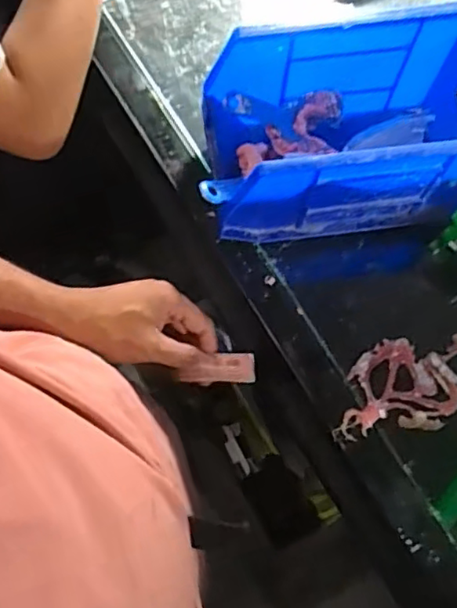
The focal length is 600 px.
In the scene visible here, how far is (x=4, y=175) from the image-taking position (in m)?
0.79

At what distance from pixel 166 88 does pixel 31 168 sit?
0.28m

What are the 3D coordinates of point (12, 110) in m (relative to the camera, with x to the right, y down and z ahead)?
(-0.189, -0.166, 0.527)

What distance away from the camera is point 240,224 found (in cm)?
53.8

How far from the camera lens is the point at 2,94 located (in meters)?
0.52

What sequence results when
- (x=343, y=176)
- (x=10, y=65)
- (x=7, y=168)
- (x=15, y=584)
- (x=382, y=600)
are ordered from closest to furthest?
1. (x=15, y=584)
2. (x=343, y=176)
3. (x=10, y=65)
4. (x=7, y=168)
5. (x=382, y=600)

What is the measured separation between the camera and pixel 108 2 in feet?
2.06

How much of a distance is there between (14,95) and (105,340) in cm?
23.5

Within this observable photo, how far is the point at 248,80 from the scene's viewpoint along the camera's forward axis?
1.713ft

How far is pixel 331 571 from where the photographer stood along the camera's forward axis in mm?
1149

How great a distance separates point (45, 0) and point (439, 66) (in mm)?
341

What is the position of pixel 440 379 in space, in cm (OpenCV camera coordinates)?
(17.1, 6.3, 49.9)

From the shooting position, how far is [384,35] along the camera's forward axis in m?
0.50

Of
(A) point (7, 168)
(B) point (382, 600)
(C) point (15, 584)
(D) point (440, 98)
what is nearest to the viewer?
(C) point (15, 584)

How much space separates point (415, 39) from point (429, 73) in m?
0.05

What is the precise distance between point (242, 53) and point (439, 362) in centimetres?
29.6

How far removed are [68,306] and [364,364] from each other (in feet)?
0.80

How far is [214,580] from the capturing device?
1.21 m

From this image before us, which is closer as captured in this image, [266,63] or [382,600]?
[266,63]

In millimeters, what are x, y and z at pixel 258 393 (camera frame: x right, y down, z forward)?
(36, 116, 761)

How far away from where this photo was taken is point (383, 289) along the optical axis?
2.097 feet

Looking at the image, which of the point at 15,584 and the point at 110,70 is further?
the point at 110,70
